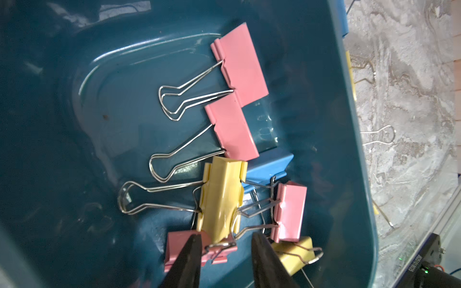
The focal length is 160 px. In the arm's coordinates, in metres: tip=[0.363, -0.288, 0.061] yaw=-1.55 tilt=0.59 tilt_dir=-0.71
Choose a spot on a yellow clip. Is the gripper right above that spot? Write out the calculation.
Yellow clip: pixel (221, 197)
Going straight down, the gripper lands at: (218, 227)
Gap right in the picture: about 0.002 m
Gap up in the picture: about 0.018 m
Picture right, in the arm's axes = (cos(yaw), sin(yaw)) = (cos(-1.55), sin(-1.55)) = (0.021, -1.000)
Picture up, in the arm's axes = (-sin(yaw), cos(yaw)) = (1.000, 0.021)
Move = gap right * picture right + gap up * picture up = 0.002 * (0.021, -1.000) + 0.018 * (1.000, 0.021) = (0.018, -0.002) m
Target = tip + move = (0.363, -0.288) + (0.018, -0.002) = (0.381, -0.290) m
Distance to move = sqrt(0.018^2 + (-0.002)^2) = 0.018 m
Lined up (within 0.02 m)? 0.018 < 0.02, so yes
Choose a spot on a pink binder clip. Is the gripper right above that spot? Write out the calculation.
Pink binder clip: pixel (176, 238)
Going straight down, the gripper lands at: (218, 227)
Gap right in the picture: about -0.024 m
Gap up in the picture: about -0.011 m
Picture right, in the arm's axes = (cos(yaw), sin(yaw)) = (cos(-1.55), sin(-1.55)) = (0.021, -1.000)
Picture up, in the arm's axes = (-sin(yaw), cos(yaw)) = (1.000, 0.021)
Move = gap right * picture right + gap up * picture up = -0.024 * (0.021, -1.000) + (-0.011) * (1.000, 0.021) = (-0.012, 0.024) m
Target = tip + move = (0.363, -0.288) + (-0.012, 0.024) = (0.351, -0.264) m
Distance to move = sqrt((-0.012)^2 + 0.024^2) = 0.027 m
Lined up (within 0.02 m)? 0.027 >= 0.02, so no
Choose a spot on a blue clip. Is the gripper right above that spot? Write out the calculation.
Blue clip: pixel (269, 165)
Going straight down, the gripper lands at: (218, 227)
Gap right in the picture: about 0.051 m
Gap up in the picture: about 0.034 m
Picture right, in the arm's axes = (cos(yaw), sin(yaw)) = (cos(-1.55), sin(-1.55)) = (0.021, -1.000)
Picture up, in the arm's axes = (-sin(yaw), cos(yaw)) = (1.000, 0.021)
Move = gap right * picture right + gap up * picture up = 0.051 * (0.021, -1.000) + 0.034 * (1.000, 0.021) = (0.035, -0.050) m
Target = tip + move = (0.363, -0.288) + (0.035, -0.050) = (0.398, -0.338) m
Distance to move = sqrt(0.035^2 + (-0.050)^2) = 0.061 m
Lined up (within 0.02 m)? 0.061 >= 0.02, so no
